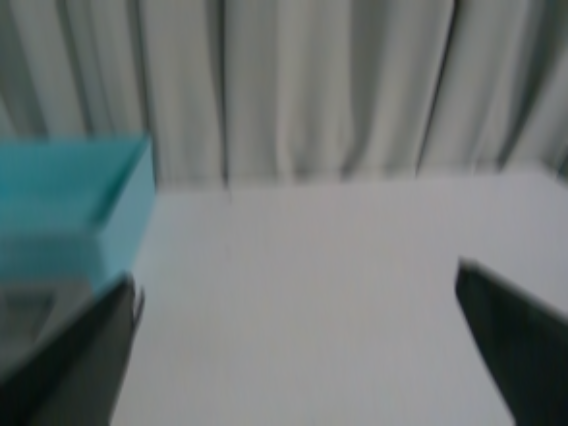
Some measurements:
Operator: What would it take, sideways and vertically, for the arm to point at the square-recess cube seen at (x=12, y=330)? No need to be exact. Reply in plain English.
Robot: 21 centimetres to the left and 20 centimetres down to line up with the square-recess cube seen at (x=12, y=330).
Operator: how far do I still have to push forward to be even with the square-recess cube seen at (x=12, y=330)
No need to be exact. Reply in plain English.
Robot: 16 centimetres.
